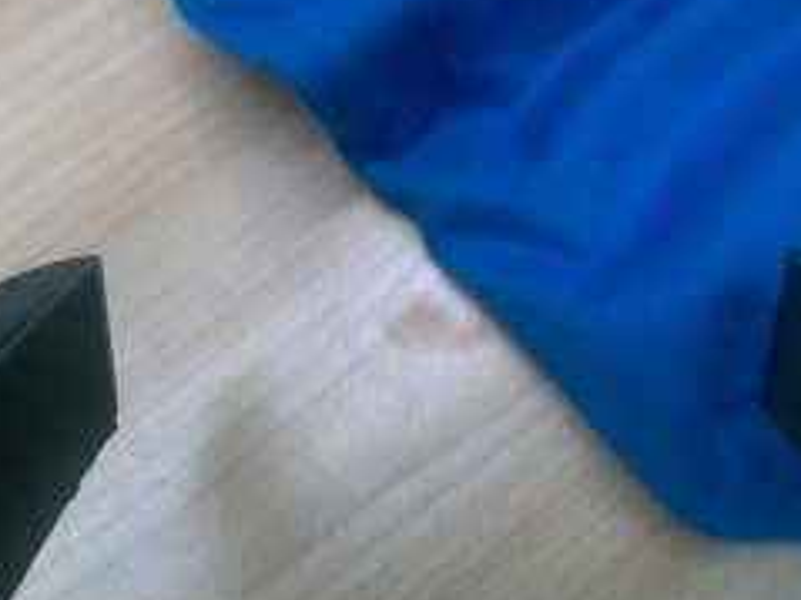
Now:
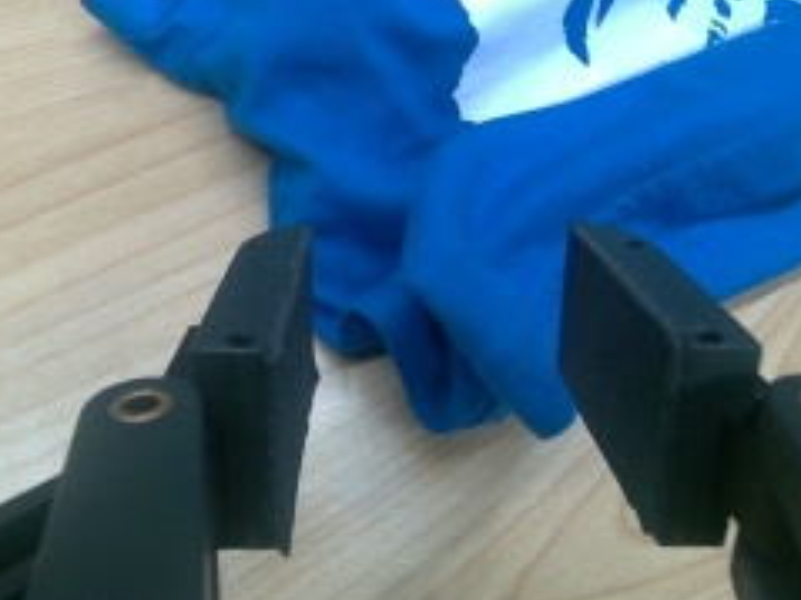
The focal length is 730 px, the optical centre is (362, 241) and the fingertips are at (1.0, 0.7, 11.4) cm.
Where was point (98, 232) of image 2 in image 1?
[5, 53]
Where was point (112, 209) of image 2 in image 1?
[16, 28]
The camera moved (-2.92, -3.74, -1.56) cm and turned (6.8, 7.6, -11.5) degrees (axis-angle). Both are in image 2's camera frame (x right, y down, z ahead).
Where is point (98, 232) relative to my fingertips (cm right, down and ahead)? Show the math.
Same point in image 1: (5, 53)
Lens distortion: small
Without the rotation = (5, 53) rotated by (-6.8, -7.6, 11.5) degrees = (-71, 53)
Parallax in y = 53 - 232 = -179 px
Pixels from centre = 53 - 241 = -188 px
Depth = (focal length × move down - pixels from centre × move ahead) / parallax = (730 × (-3.74) - (-188) × (-1.56)) / (-179) = (-2730.2 - 293.28) / (-179) = -3023.48 / (-179) = 16.9 cm
Right of the camera = (x - centre x) × depth / focal length = (98 - 362) × 16.9 / 730 = -6.1 cm
Down from the camera = (y - centre y) × depth / focal length = (232 - 241) × 16.9 / 730 = -0.2 cm
Offset = (right, down, depth) - fingertips = (-6.1, -0.2, 16.9) - (1.0, 0.7, 11.4) = (-7.1, -0.9, 5.5) cm
Between the fingers? no
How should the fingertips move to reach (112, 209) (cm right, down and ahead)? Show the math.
Same point in image 1: (16, 28)
Lens distortion: small
Without the rotation = (16, 28) rotated by (-6.8, -7.6, 11.5) degrees = (-52, 31)
Parallax in y = 31 - 209 = -178 px
Pixels from centre = 31 - 241 = -210 px
Depth = (focal length × move down - pixels from centre × move ahead) / parallax = (730 × (-3.74) - (-210) × (-1.56)) / (-178) = (-2730.2 - 327.6) / (-178) = -3057.8 / (-178) = 17.2 cm
Right of the camera = (x - centre x) × depth / focal length = (112 - 362) × 17.2 / 730 = -5.9 cm
Down from the camera = (y - centre y) × depth / focal length = (209 - 241) × 17.2 / 730 = -0.8 cm
Offset = (right, down, depth) - fingertips = (-5.9, -0.8, 17.2) - (1.0, 0.7, 11.4) = (-6.9, -1.5, 5.8) cm
Between the fingers? no
